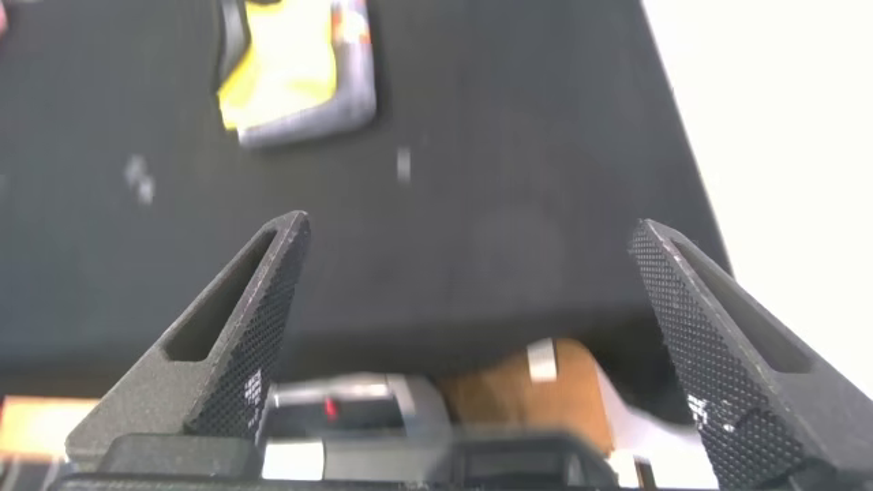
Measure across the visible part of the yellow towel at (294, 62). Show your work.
Physical size ≈ 9.7 cm
Edges: (238, 65), (334, 61)
Apparent size = sqrt((334 - 238)^2 + (65 - 61)^2) = 96 px
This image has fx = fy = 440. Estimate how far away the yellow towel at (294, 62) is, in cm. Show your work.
Depth = focal length * physical size / apparent size = 440 * 9.7 / 96 = 44.5 cm
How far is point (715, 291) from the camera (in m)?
0.098
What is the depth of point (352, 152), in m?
0.501
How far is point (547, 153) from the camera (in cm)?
46.0
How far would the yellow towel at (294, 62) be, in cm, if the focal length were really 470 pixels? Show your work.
Depth = focal length * physical size / apparent size = 470 * 9.7 / 96 = 47.5 cm
